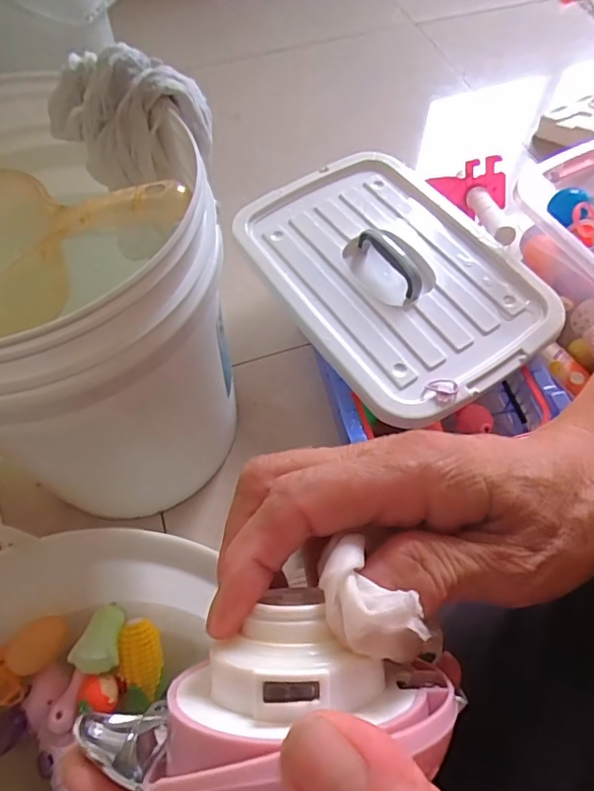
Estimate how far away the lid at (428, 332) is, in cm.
66.3
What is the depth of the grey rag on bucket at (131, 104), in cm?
43.2
